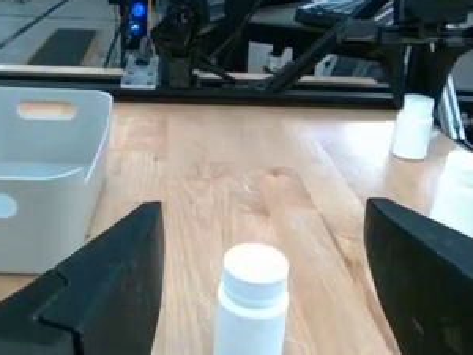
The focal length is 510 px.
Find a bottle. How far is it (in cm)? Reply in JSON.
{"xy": [253, 300], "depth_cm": 27.7}
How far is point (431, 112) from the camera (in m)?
0.59
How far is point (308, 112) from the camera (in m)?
0.75
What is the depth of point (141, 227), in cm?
9.0
